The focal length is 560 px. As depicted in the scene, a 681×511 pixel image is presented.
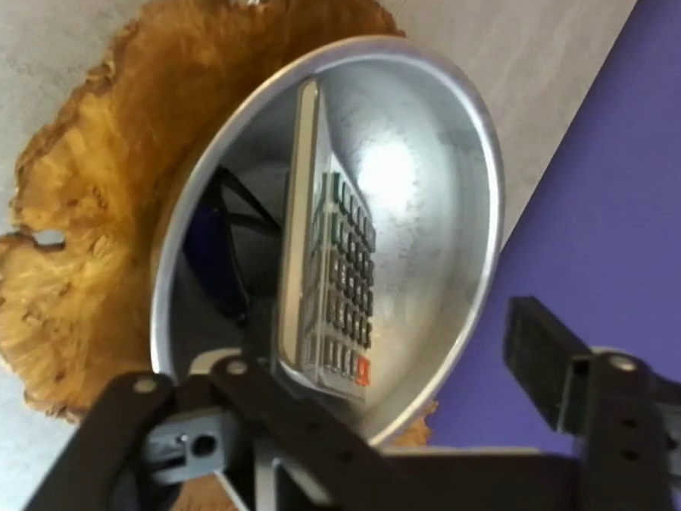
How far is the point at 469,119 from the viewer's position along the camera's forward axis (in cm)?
26.1

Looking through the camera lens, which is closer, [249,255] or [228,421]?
[228,421]

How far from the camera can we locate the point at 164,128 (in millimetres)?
204

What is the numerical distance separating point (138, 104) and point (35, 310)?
0.081 meters

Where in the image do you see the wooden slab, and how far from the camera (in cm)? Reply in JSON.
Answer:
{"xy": [89, 305], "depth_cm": 19.8}

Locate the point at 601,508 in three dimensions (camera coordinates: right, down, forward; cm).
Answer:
(3.4, 3.3, 7.6)

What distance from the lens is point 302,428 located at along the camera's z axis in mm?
93

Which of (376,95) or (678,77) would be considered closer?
(376,95)

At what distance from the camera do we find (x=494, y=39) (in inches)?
15.89

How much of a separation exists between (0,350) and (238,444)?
11.9 cm

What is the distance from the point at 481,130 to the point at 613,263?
0.230 meters

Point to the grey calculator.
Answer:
(342,289)

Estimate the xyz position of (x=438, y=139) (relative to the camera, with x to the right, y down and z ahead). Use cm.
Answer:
(4.8, -5.7, 28.1)

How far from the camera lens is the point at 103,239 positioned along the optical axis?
19.1 centimetres

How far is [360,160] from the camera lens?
29.4cm

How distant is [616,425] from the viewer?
0.319 feet

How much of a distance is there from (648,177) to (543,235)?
0.085m

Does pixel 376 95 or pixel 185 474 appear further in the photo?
pixel 376 95

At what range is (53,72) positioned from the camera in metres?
0.215
